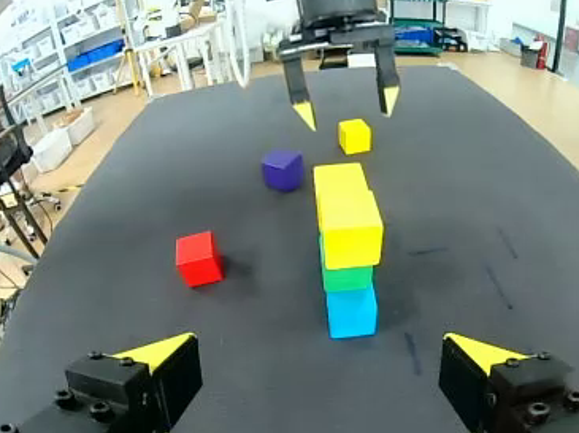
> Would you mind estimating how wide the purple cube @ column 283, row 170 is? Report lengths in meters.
0.042m
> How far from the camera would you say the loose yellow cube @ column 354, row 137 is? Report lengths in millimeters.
382mm
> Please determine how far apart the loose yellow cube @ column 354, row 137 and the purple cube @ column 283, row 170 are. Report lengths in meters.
0.105m
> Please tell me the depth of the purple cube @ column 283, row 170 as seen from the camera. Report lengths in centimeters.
32.4cm
